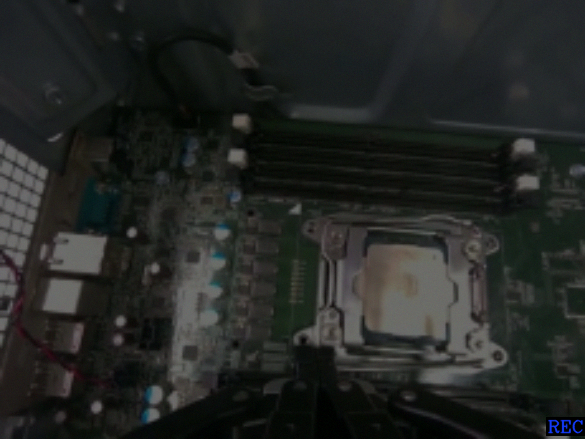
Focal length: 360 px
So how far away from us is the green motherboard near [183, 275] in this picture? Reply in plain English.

I'd estimate 18 cm.

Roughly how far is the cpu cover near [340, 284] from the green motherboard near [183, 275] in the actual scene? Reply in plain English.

roughly 8 cm

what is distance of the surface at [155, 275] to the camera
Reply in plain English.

About 17 cm from the camera.

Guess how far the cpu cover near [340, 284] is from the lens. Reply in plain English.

Approximately 18 cm.

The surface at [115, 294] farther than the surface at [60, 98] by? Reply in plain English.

5 cm behind.

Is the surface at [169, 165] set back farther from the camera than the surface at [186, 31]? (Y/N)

Y

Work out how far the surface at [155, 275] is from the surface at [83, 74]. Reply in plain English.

Around 9 cm.

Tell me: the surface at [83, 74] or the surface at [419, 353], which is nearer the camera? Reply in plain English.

The surface at [83, 74].

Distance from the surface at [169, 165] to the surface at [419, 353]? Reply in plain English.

Approximately 16 cm.

